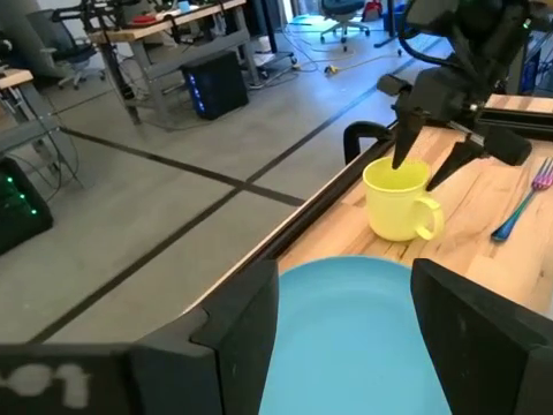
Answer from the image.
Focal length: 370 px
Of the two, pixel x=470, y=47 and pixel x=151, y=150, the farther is pixel x=151, y=150.
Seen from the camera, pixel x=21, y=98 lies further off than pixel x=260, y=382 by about 9 feet.
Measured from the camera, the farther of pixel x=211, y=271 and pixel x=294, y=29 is pixel x=294, y=29.
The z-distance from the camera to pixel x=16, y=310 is 7 feet.
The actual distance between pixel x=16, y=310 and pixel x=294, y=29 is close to 17 feet.
